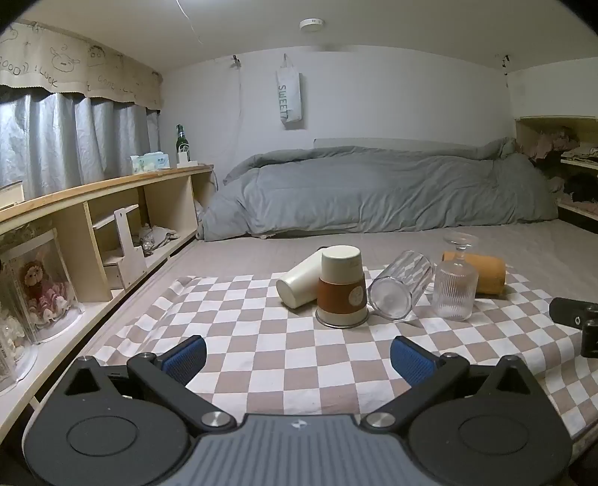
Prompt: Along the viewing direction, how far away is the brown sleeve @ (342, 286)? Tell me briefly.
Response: Its depth is about 38.4cm.

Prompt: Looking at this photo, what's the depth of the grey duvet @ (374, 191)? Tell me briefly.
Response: Somewhere near 113.3cm.

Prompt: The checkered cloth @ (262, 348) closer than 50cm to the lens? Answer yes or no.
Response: yes

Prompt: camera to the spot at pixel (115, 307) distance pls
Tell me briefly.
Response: It's 60.0cm away.

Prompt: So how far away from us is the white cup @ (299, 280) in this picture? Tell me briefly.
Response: It's roughly 44.3cm from the lens.

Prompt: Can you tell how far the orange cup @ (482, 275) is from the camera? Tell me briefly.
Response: It's roughly 40.7cm from the lens.

